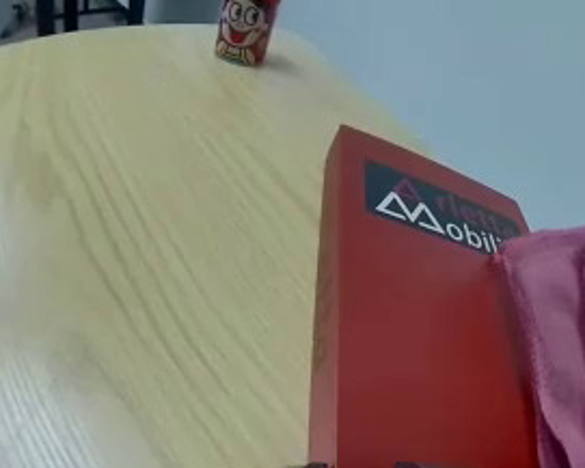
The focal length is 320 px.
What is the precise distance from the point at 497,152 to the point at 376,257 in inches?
29.80

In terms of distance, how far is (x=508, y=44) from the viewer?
62.0cm

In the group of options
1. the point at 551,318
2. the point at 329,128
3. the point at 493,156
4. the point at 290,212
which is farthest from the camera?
the point at 493,156

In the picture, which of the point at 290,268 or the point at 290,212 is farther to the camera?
the point at 290,212

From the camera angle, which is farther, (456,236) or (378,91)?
(378,91)

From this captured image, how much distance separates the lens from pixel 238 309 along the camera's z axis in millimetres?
151

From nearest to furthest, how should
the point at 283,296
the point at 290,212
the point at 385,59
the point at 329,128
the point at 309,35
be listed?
the point at 283,296 → the point at 290,212 → the point at 329,128 → the point at 385,59 → the point at 309,35

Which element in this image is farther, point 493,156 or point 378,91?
point 378,91

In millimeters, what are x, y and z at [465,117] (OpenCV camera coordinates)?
(420, -312, 749)

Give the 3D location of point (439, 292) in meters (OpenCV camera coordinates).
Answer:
(0.073, 0.028, 0.150)

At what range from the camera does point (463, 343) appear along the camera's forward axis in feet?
0.435

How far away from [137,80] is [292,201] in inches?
6.98

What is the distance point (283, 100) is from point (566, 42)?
671 mm

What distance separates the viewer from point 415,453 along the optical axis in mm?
101

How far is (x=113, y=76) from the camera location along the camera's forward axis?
262 mm

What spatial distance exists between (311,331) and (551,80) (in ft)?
2.625

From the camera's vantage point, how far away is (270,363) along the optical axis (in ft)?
0.449

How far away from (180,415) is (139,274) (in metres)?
0.068

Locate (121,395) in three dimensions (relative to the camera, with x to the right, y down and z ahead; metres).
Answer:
(-0.069, 0.059, 0.113)

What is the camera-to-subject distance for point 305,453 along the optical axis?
11.3cm

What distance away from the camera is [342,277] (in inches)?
5.52

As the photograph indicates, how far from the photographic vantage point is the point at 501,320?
14.9 centimetres

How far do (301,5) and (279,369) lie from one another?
1.289 metres
